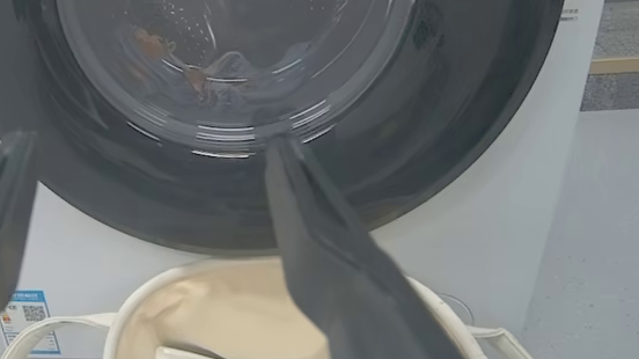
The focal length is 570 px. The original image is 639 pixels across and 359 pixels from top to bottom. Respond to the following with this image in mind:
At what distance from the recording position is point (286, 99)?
1.764 ft

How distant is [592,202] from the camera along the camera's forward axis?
3.479ft

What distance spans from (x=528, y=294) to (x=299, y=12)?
1.282ft

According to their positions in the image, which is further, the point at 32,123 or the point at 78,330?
the point at 78,330

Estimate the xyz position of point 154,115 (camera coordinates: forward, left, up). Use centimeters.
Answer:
(53.2, 15.7, 6.0)

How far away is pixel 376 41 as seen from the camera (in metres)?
0.507

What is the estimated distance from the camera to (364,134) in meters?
0.526

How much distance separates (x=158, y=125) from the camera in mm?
529

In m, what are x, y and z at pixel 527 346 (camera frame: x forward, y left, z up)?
(0.800, -0.241, -0.197)

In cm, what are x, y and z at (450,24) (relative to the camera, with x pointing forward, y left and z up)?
(46.8, -10.2, 12.2)

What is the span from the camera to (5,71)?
0.441 metres

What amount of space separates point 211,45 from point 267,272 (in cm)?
23.7

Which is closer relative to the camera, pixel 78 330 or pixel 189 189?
pixel 189 189

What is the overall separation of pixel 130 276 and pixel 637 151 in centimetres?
98.4

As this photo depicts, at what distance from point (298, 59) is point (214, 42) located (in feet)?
0.256

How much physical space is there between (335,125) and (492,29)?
0.503 ft

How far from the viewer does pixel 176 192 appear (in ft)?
1.733

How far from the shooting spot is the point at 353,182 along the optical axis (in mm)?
531

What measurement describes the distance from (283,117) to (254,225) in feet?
0.343

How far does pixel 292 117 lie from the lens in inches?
21.48
